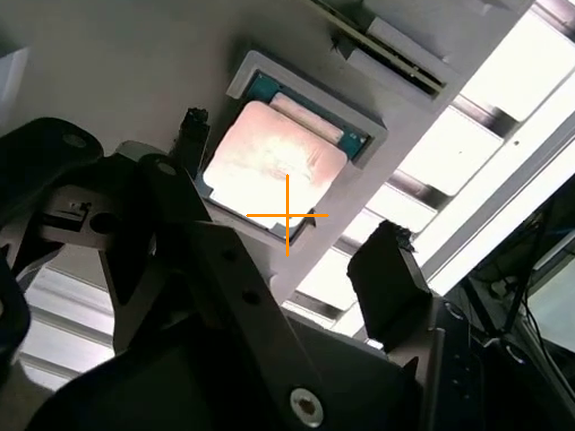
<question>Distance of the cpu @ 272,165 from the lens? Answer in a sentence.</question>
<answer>From the lens, the cpu @ 272,165 is about 16.4 cm away.</answer>
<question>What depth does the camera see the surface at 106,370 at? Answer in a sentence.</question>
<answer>The surface at 106,370 is at a depth of 6.3 cm.</answer>
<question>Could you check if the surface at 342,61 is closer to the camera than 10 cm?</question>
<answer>No</answer>
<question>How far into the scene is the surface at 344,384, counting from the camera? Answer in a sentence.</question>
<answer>The z-distance from the camera to the surface at 344,384 is 8.0 cm.</answer>
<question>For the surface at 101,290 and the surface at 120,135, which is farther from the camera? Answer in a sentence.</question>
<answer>Of the surface at 101,290 and the surface at 120,135, the more remote from the camera is the surface at 101,290.</answer>
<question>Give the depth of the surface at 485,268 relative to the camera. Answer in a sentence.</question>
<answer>The surface at 485,268 lies at roughly 124.9 cm from the camera.</answer>
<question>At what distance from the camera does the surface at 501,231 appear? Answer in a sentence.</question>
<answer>The surface at 501,231 lies at roughly 21.2 cm from the camera.</answer>
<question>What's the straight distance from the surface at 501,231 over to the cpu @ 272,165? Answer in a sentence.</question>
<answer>Taking depth into account, the surface at 501,231 and the cpu @ 272,165 are 11.7 cm apart.</answer>
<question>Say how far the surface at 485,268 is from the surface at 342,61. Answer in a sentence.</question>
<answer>A string stretched from the surface at 485,268 to the surface at 342,61 would measure 122.1 cm.</answer>
